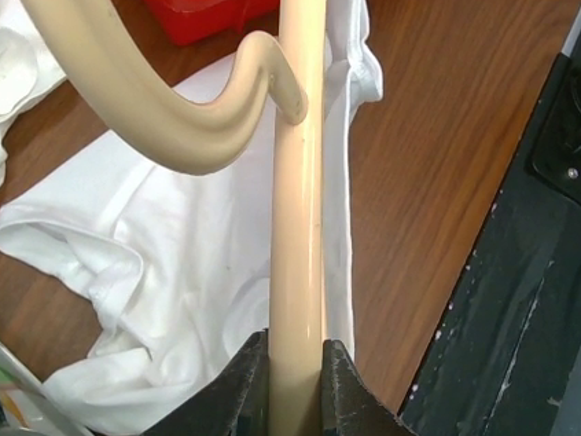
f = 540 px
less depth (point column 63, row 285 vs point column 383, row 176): point column 63, row 285
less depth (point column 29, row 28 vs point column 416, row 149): point column 29, row 28
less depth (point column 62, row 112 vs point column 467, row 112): point column 62, row 112
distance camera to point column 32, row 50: 32.8 cm
